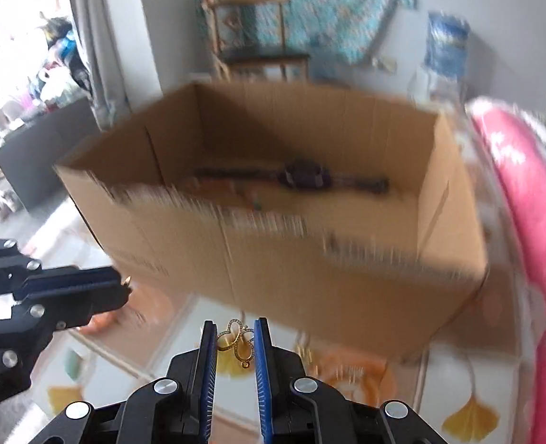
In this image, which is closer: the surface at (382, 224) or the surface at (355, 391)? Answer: surface at (355, 391)
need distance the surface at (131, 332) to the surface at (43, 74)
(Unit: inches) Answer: 80.1
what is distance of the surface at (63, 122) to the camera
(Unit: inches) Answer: 41.8
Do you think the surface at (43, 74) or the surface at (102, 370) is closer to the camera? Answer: surface at (102, 370)
